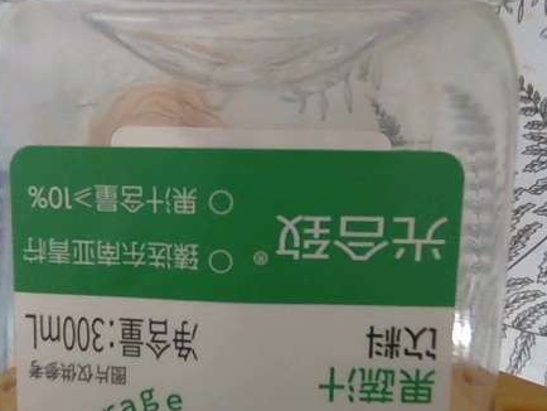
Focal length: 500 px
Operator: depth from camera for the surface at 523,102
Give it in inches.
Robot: 5in or so.
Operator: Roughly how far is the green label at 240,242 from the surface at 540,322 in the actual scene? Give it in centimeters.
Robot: Roughly 10cm in a straight line.
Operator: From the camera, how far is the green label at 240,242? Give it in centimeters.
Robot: Roughly 6cm from the viewpoint.
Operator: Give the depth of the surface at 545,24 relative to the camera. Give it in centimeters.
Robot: Somewhere near 12cm.
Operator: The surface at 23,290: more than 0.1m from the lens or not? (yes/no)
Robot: no
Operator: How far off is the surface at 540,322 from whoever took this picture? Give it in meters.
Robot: The surface at 540,322 sits about 0.12m away.
